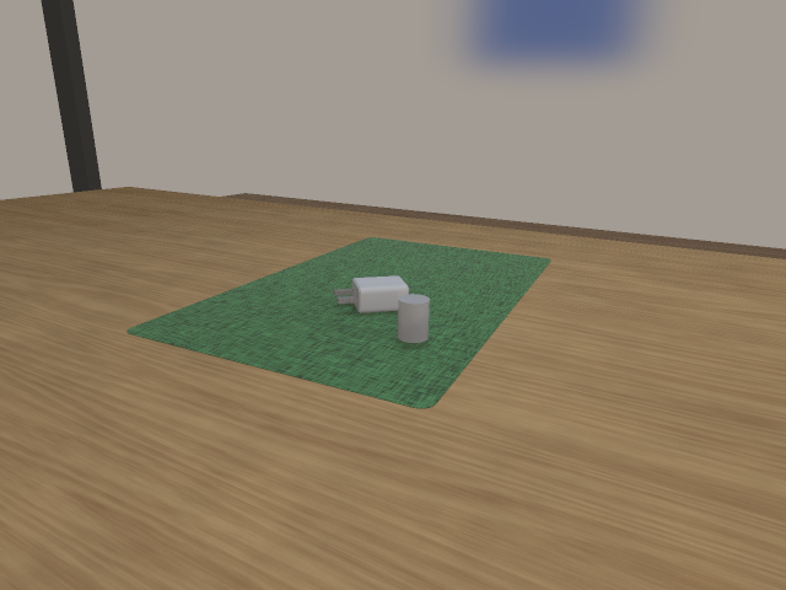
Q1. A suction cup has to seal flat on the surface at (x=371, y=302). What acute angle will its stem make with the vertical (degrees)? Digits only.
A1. 89

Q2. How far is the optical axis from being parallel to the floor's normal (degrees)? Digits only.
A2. 72

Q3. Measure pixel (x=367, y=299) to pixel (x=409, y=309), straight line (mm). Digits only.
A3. 70

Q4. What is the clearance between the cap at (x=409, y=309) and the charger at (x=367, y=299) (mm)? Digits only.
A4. 45

